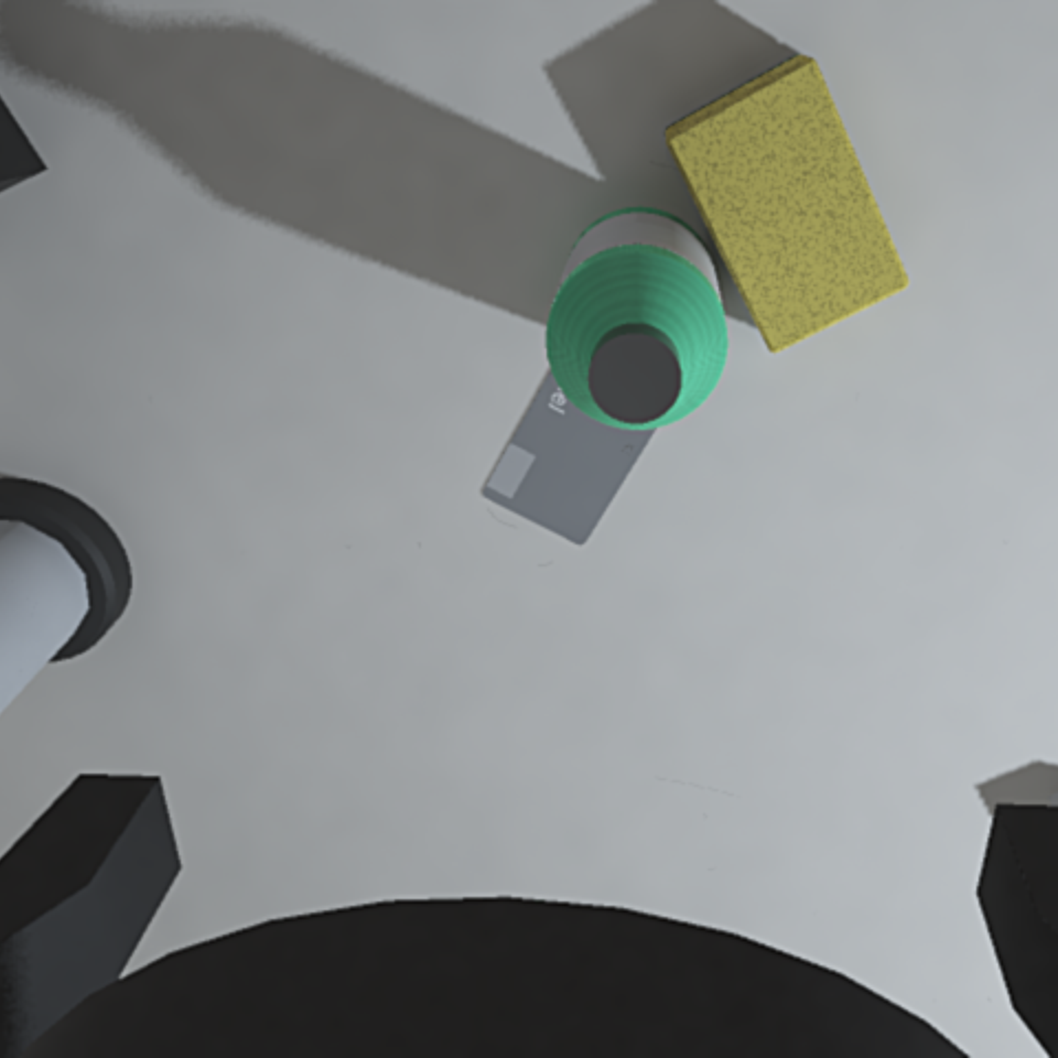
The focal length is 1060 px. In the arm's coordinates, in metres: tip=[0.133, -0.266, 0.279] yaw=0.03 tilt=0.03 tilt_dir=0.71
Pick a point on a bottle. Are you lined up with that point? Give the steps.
Bottle: pixel (638, 320)
Where the gripper would land: (627, 314)
Error right in the picture ≈ 0.004 m
Error up in the picture ≈ -0.001 m
Picture right, in the arm's axes = (cos(yaw), sin(yaw)) = (cos(0.03), sin(0.03)) = (1.000, 0.030)
Picture up, in the arm's axes = (-sin(yaw), cos(yaw)) = (-0.030, 1.000)
Move = error right · picture right + error up · picture up = 0.004 · (1.000, 0.030) + (-0.001) · (-0.030, 1.000) = (0.004, -0.001) m
Target = tip + move = (0.133, -0.266) + (0.004, -0.001) = (0.137, -0.267) m
Distance to move = √(0.004² + (-0.001)²) = 0.004 m
Lined up (within 0.02 m)? 0.004 < 0.02, so yes
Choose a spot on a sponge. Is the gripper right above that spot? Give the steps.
Sponge: pixel (787, 203)
Where the gripper would land: (627, 314)
Error right in the picture ≈ 0.060 m
Error up in the picture ≈ 0.024 m
Picture right, in the arm's axes = (cos(yaw), sin(yaw)) = (cos(0.03), sin(0.03)) = (1.000, 0.030)
Picture up, in the arm's axes = (-sin(yaw), cos(yaw)) = (-0.030, 1.000)
Move = error right · picture right + error up · picture up = 0.060 · (1.000, 0.030) + 0.024 · (-0.030, 1.000) = (0.059, 0.026) m
Target = tip + move = (0.133, -0.266) + (0.059, 0.026) = (0.192, -0.240) m
Distance to move = √(0.059² + 0.026²) = 0.064 m
Lined up (within 0.02 m)? 0.064 ≥ 0.02, so no
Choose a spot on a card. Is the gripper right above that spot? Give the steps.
Card: pixel (563, 466)
Where the gripper would land: (627, 314)
Error right in the picture ≈ -0.031 m
Error up in the picture ≈ -0.100 m
Picture right, in the arm's axes = (cos(yaw), sin(yaw)) = (cos(0.03), sin(0.03)) = (1.000, 0.030)
Picture up, in the arm's axes = (-sin(yaw), cos(yaw)) = (-0.030, 1.000)
Move = error right · picture right + error up · picture up = -0.031 · (1.000, 0.030) + (-0.100) · (-0.030, 1.000) = (-0.028, -0.101) m
Target = tip + move = (0.133, -0.266) + (-0.028, -0.101) = (0.105, -0.367) m
Distance to move = √((-0.028)² + (-0.101)²) = 0.105 m
Lined up (within 0.02 m)? 0.105 ≥ 0.02, so no
